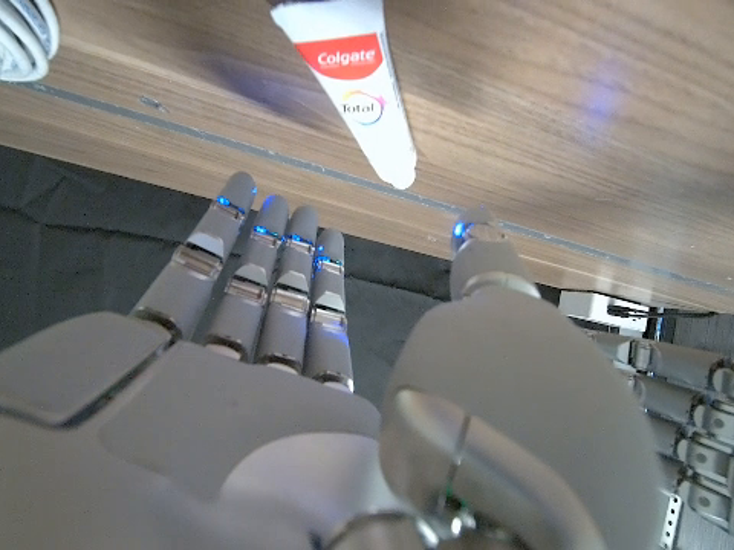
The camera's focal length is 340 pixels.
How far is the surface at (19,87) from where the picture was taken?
About 222 millimetres.

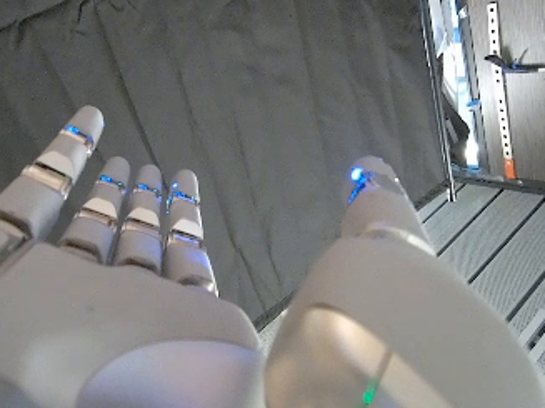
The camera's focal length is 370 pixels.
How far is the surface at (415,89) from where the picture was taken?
About 1045 millimetres.

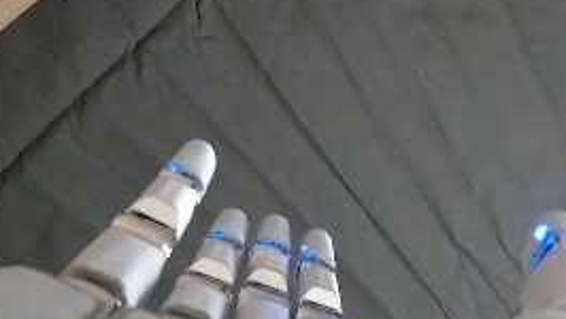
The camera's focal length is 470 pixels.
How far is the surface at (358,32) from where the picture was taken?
About 725 millimetres.

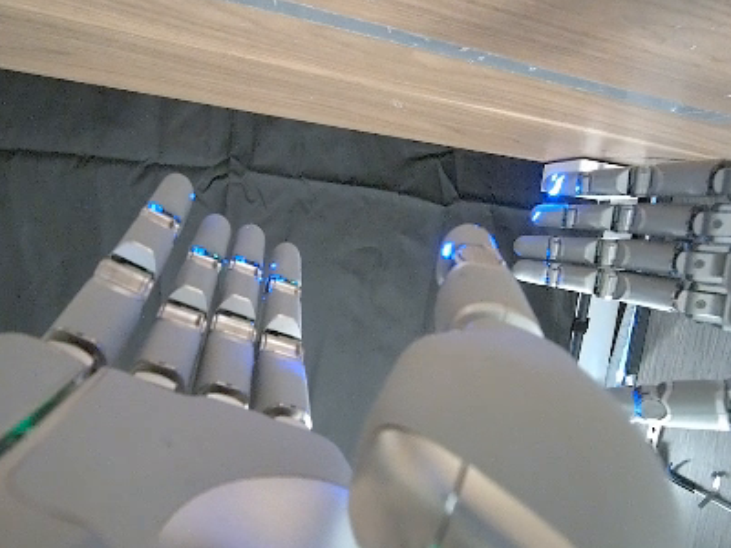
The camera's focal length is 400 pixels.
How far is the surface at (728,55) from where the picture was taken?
About 359 millimetres.

